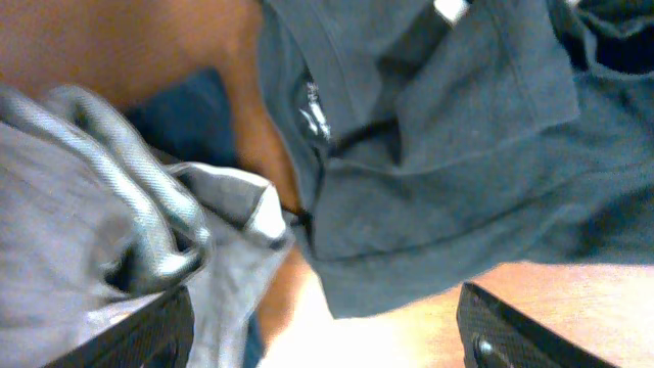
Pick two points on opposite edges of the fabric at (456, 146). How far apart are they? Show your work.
Real span ≈ 15.3 cm
Edge pixels: (456, 23), (456, 283)
Span in the image = 283 - 23 = 260 px
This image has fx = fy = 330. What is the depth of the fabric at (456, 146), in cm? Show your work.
Depth = focal length * real span / span in the image = 330 * 15.3 / 260 = 19.4 cm
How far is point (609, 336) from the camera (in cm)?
21.1
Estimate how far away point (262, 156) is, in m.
0.264
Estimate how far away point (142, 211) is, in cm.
21.9
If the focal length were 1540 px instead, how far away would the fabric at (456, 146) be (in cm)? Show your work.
Depth = focal length * real span / span in the image = 1540 * 15.3 / 260 = 90.6 cm
